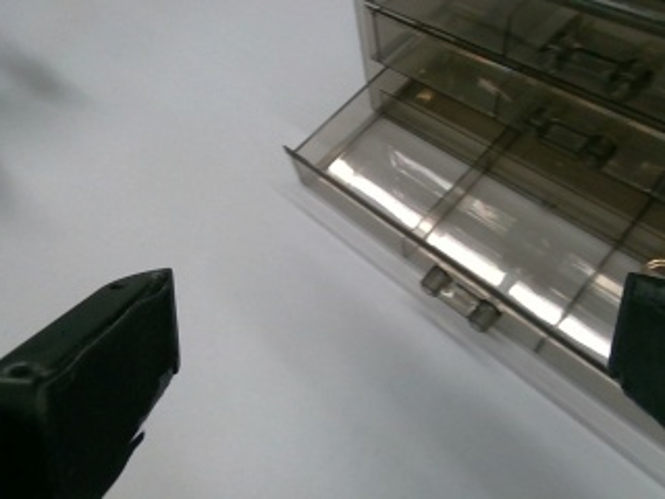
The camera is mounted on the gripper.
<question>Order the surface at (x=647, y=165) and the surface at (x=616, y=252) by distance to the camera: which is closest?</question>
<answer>surface at (x=647, y=165)</answer>
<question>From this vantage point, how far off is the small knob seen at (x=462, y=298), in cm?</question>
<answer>18.6</answer>
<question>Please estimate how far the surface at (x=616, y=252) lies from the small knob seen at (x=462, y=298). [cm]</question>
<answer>7.7</answer>
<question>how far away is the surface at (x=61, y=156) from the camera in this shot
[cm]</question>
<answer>31.3</answer>
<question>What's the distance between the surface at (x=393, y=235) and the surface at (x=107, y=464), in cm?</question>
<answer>15.7</answer>
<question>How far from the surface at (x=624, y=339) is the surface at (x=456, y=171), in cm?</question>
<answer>16.8</answer>
